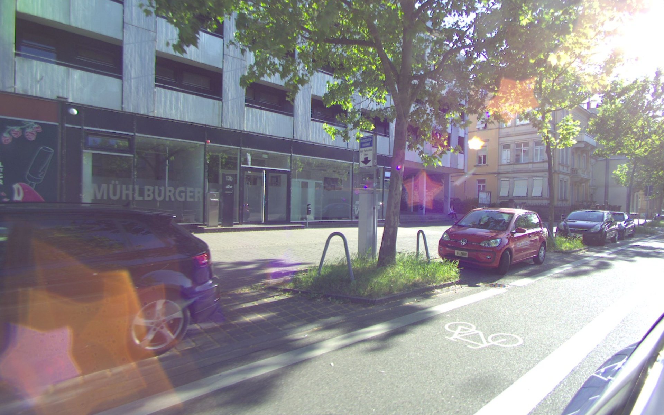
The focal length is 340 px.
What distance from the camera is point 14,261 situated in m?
2.71

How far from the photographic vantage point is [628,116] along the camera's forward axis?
2121 centimetres

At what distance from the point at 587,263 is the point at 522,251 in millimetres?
2660

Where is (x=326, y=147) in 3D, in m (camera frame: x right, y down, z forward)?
(-0.06, -2.71, 17.12)

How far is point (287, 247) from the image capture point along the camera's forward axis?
10.2 meters

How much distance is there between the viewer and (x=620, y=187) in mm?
48118

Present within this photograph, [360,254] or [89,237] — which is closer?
[89,237]

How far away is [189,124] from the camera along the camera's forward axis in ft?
42.1

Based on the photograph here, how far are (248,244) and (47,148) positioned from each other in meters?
6.49

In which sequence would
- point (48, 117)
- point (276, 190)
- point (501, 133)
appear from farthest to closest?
point (501, 133) > point (276, 190) > point (48, 117)

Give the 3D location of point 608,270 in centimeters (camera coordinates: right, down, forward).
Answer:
(680, 157, 832)

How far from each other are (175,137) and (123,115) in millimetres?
1724

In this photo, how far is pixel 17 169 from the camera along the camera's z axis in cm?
976

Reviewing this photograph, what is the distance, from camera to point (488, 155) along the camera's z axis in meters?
41.2

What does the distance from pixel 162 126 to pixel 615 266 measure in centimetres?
1445

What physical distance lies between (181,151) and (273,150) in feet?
13.5

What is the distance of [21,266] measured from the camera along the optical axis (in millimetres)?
2759

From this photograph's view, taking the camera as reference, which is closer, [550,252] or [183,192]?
[550,252]

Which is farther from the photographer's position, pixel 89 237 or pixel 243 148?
pixel 243 148

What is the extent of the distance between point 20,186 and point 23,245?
9.47 meters

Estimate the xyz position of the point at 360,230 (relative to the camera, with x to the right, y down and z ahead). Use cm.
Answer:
(80, 63, 825)

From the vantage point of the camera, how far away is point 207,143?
1337 centimetres

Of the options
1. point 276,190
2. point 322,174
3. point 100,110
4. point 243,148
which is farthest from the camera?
point 322,174
